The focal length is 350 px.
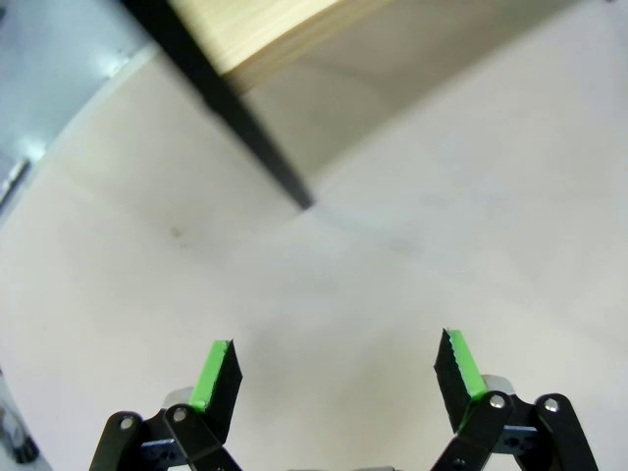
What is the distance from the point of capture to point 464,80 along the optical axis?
235mm

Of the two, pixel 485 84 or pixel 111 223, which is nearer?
pixel 485 84

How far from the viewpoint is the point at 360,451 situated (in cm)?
22.9

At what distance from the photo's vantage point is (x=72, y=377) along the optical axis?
0.260 m

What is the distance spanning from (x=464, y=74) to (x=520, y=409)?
24.1 centimetres

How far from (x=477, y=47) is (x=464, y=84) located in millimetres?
42

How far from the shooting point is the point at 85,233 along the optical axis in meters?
0.265

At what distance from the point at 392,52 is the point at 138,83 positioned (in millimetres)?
222

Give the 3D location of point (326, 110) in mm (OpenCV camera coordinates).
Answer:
(4, -103, 245)

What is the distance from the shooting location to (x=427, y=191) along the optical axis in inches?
9.22

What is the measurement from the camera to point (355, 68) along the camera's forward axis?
24.4 cm

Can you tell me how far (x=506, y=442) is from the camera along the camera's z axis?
87 mm

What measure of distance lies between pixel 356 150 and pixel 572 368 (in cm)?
23.2

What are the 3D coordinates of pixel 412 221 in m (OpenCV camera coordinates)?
(0.062, -0.021, 0.234)

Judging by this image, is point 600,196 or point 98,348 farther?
point 98,348

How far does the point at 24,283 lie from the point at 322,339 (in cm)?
30.9

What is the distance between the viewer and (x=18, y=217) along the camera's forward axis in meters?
0.278

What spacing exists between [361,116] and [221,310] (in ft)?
0.568

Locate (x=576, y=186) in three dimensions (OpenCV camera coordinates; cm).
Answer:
(19.6, -5.0, 22.0)

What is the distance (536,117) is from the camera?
22.7 cm
